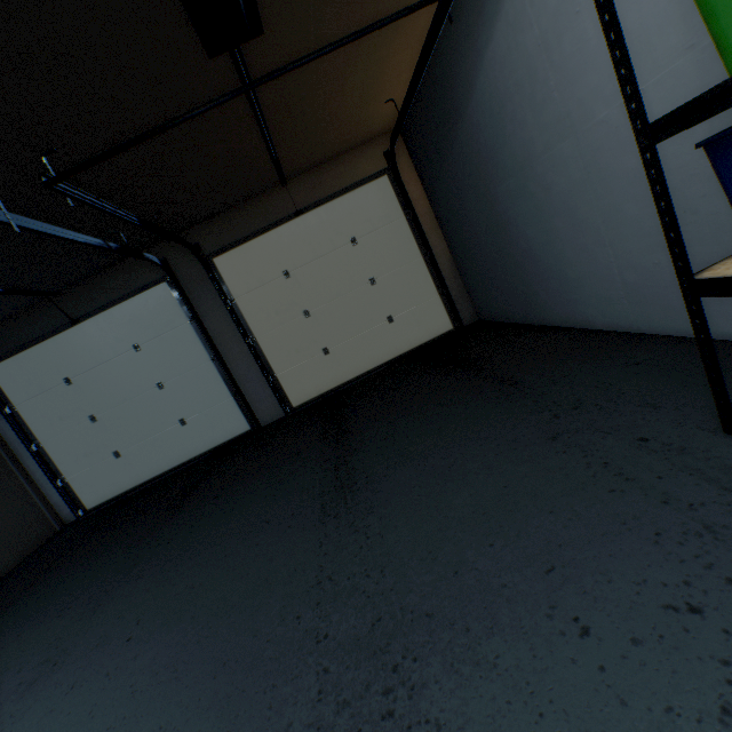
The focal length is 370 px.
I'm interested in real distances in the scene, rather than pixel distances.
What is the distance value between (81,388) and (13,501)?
1.43m

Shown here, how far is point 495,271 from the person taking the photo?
3.65 metres

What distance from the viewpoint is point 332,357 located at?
15.1ft

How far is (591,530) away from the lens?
1.14 m

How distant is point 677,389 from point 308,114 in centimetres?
322

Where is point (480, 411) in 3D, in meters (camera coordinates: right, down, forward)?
(0.71, 0.28, 2.26)

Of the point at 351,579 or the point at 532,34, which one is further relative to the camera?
the point at 532,34

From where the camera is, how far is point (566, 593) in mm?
1000

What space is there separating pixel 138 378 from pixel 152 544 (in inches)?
94.2

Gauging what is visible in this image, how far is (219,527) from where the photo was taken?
95.6 inches

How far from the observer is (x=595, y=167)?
2.00 m

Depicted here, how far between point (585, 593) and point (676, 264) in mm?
1008

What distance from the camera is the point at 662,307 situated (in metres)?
2.02

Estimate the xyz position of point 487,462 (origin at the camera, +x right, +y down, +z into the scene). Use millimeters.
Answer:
(575, 456, 1727)

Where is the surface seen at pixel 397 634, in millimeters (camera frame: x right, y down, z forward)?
(96, 819, 1117)

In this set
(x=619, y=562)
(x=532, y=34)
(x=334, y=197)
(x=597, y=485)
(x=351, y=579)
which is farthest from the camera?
(x=334, y=197)

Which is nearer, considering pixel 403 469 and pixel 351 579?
pixel 351 579

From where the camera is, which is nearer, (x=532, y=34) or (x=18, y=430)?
(x=532, y=34)

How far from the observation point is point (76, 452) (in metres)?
4.47

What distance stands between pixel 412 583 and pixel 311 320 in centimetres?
358

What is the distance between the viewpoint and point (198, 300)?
4.36 metres

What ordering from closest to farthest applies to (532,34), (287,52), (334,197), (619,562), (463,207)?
1. (619,562)
2. (532,34)
3. (287,52)
4. (463,207)
5. (334,197)

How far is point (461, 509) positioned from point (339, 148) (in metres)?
3.96
